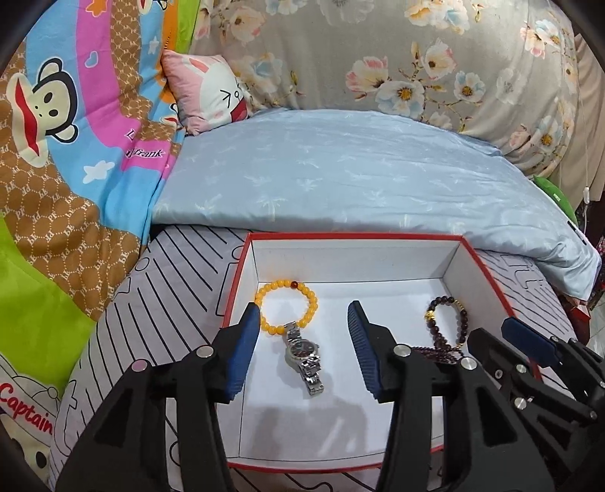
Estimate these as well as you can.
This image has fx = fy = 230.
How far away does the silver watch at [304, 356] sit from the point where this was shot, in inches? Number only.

6.4

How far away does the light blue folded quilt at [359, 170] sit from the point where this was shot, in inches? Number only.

15.9

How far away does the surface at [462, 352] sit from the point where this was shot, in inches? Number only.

6.5

